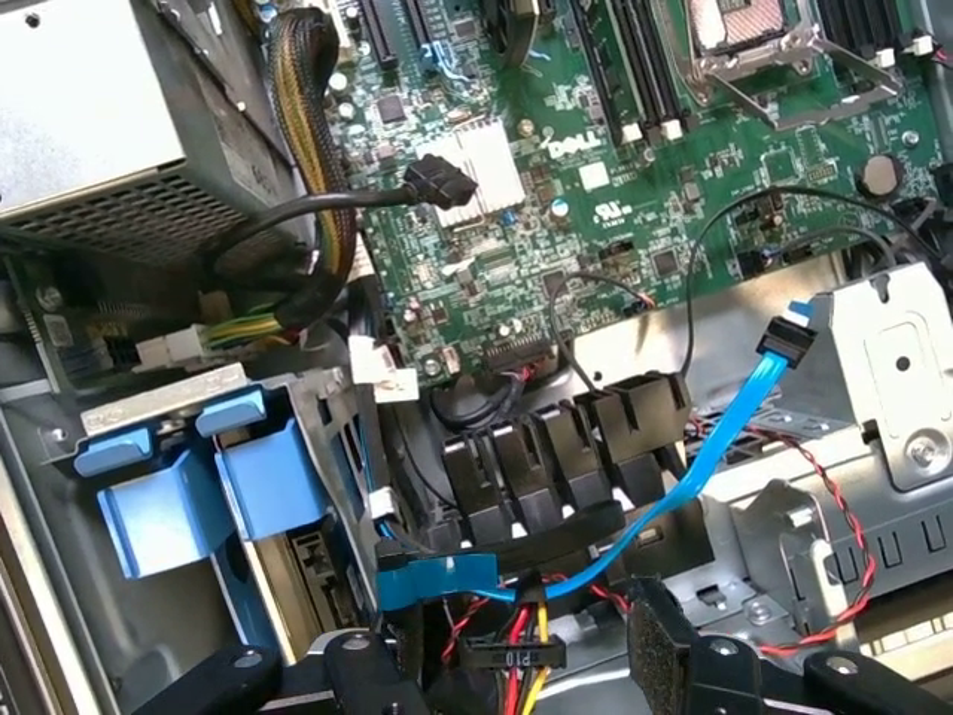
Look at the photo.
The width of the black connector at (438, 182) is 0.025 m.
